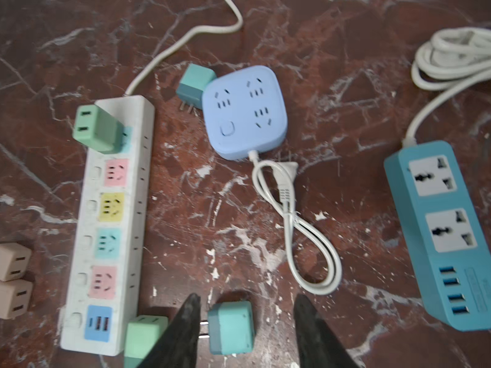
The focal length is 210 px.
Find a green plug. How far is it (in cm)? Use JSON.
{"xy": [97, 128], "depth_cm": 23.9}
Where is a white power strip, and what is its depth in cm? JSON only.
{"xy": [97, 312], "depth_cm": 24.3}
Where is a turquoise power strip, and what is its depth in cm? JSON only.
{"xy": [459, 284], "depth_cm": 18.4}
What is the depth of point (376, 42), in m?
0.27
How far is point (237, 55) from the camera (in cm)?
30.3
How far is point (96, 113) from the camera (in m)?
0.24
